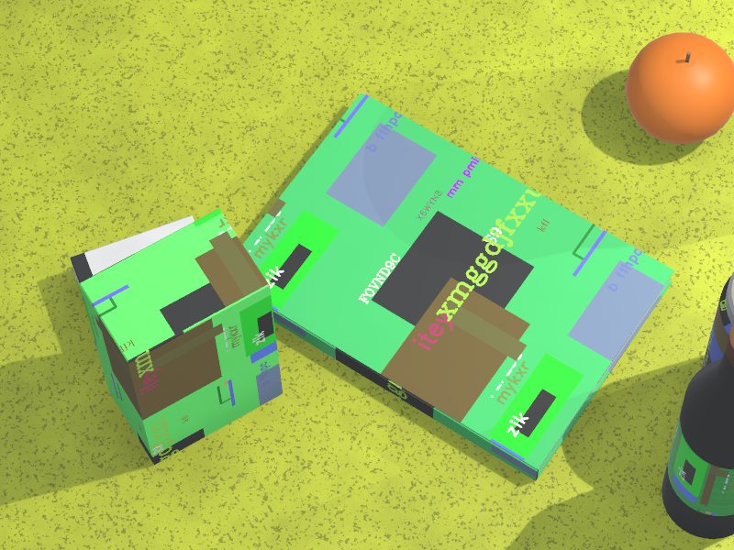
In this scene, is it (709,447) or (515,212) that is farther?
(515,212)

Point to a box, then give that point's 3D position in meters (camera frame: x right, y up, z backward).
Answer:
(184, 335), at (-0.105, -0.035, -1.377)

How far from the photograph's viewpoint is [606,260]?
5.070 feet

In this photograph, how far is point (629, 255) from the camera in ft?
5.075

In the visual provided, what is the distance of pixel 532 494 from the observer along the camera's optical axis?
4.897ft

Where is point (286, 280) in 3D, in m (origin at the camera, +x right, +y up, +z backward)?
(-0.052, -0.004, -1.543)

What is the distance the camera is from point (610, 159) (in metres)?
1.598

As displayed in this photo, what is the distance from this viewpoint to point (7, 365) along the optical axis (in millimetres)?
1538

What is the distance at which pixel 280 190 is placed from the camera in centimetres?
159.2

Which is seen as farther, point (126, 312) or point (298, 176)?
point (298, 176)

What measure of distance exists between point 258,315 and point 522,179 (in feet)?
0.863

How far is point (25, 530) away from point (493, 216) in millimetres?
363

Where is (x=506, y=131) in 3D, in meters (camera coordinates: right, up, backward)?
(0.094, 0.097, -1.609)

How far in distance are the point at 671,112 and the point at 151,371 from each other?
39.5cm

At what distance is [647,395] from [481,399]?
0.355 feet

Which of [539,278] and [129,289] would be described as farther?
[539,278]

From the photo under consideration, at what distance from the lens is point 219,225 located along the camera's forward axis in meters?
1.403

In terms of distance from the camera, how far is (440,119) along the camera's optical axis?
5.297 ft
